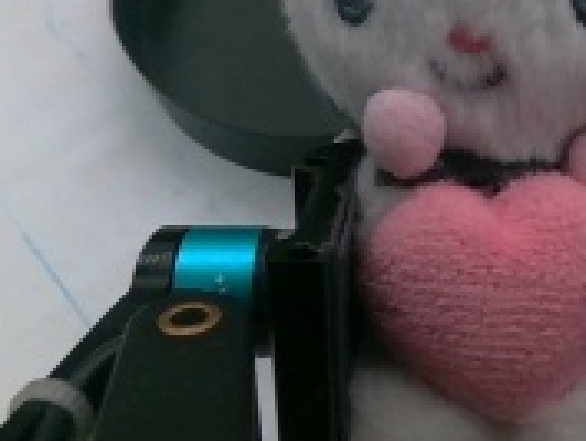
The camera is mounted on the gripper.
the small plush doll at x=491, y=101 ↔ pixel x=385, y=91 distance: 0.4 inches
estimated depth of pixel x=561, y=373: 2.7 inches
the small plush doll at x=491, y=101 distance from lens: 2.5 inches
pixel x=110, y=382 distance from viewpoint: 2.7 inches
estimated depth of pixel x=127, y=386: 2.6 inches
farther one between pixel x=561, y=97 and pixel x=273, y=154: Pixel x=273, y=154
